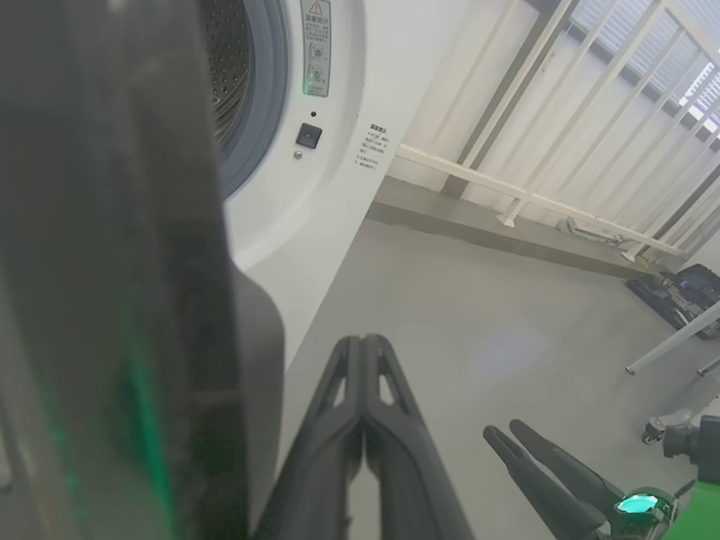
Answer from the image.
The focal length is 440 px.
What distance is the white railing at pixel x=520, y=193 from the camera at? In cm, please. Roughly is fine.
166 centimetres
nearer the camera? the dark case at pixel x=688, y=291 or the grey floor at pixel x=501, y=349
the grey floor
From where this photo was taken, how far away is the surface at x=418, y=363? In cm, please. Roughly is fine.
97 centimetres
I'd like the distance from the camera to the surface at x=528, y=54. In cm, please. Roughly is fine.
133 centimetres
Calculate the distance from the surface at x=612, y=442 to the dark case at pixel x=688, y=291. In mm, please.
1182 millimetres
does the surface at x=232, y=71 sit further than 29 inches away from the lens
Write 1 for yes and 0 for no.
0
